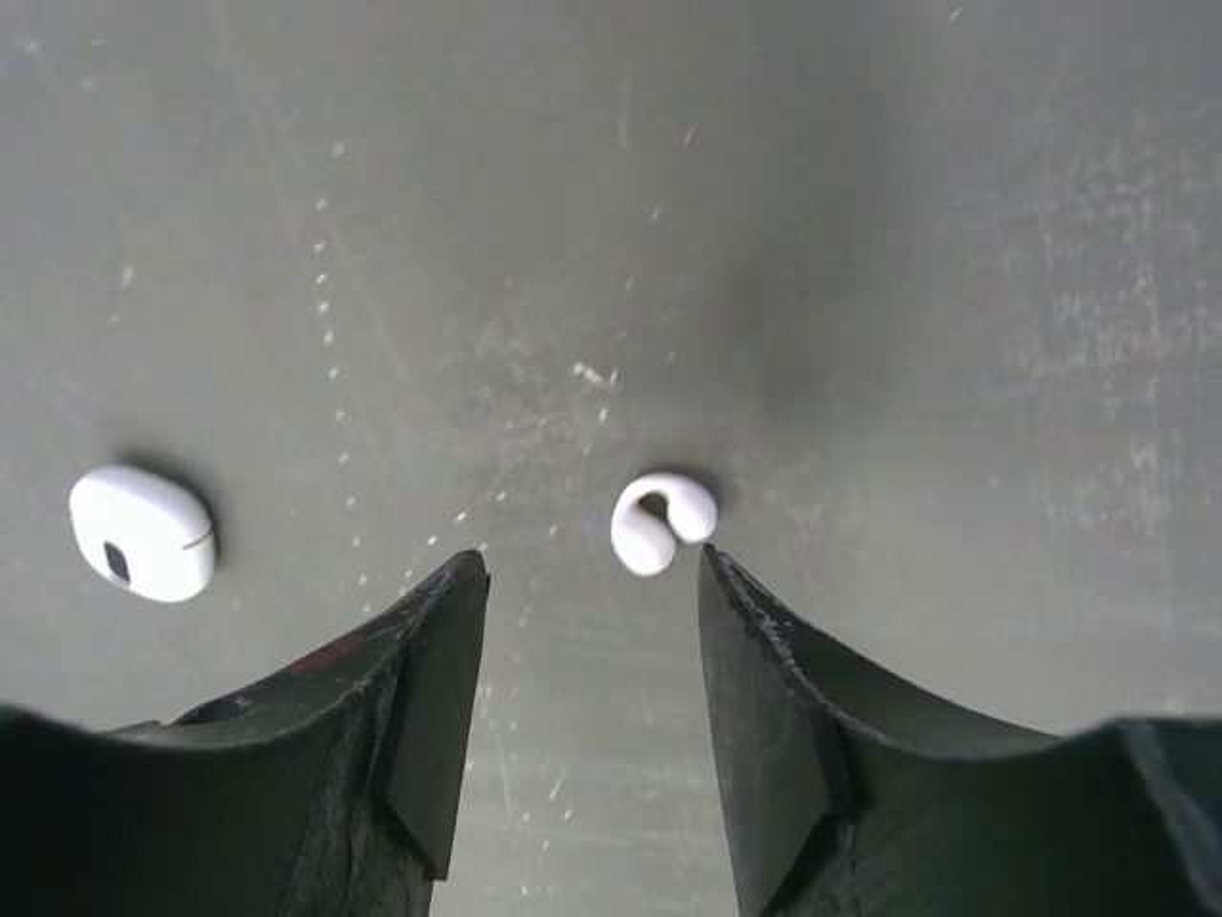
Measured end to end, the earbud near (642, 543) is approximately 28 mm.
The depth of the earbud near (642, 543) is 191 mm.
Measured across, the earbud near (642, 543) comes to 19 mm.
